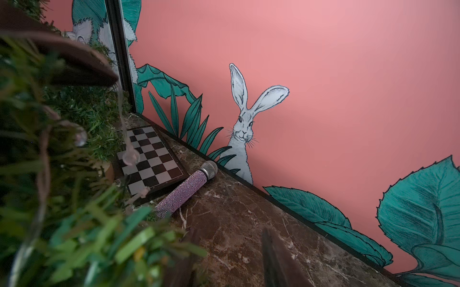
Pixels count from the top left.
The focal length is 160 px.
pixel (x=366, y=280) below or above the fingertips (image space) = below
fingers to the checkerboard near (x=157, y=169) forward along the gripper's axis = 30.6 cm
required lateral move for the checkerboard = left
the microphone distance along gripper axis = 24.2 cm
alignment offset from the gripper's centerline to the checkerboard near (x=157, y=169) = left by 19.7 cm, then down by 16.1 cm
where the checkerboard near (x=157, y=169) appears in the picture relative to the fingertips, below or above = above
